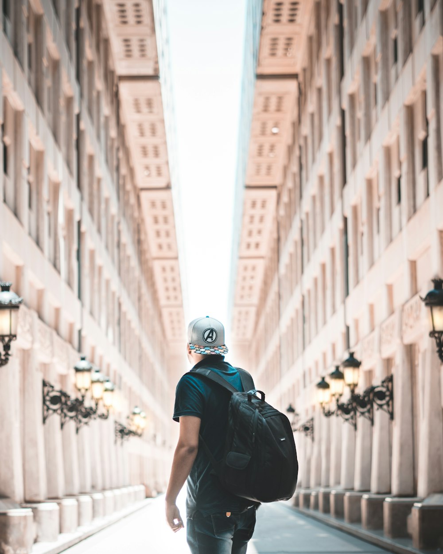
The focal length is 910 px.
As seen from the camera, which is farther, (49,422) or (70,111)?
(70,111)

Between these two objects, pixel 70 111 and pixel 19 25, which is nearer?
pixel 19 25

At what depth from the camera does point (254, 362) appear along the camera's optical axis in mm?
70562

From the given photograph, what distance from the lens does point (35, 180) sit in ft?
65.7

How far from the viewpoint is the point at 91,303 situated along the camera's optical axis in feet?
97.8

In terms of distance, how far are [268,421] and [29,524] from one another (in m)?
9.87

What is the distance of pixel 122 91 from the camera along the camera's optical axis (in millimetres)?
35375

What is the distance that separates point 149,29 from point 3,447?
19445 millimetres

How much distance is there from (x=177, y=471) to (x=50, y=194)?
18.8m

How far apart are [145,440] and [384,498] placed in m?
34.5

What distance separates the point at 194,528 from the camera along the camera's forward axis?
14.1ft

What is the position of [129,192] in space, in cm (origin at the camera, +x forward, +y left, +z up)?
(4253, 428, 393)

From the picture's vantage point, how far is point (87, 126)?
27.9 m

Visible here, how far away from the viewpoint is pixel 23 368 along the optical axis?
1745 centimetres

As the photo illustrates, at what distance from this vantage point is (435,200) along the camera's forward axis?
15.2 m

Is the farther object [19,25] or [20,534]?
[19,25]

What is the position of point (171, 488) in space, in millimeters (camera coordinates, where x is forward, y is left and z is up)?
(4273, 233, -990)

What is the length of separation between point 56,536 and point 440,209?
337 inches

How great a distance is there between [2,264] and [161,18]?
19.8 meters

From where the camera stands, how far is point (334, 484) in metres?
26.9

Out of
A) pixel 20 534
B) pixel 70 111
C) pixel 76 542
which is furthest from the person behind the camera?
pixel 70 111

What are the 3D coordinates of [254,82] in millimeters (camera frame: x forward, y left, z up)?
(34219, -1237, 7283)

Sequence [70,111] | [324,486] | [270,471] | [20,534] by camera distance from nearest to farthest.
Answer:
[270,471]
[20,534]
[70,111]
[324,486]
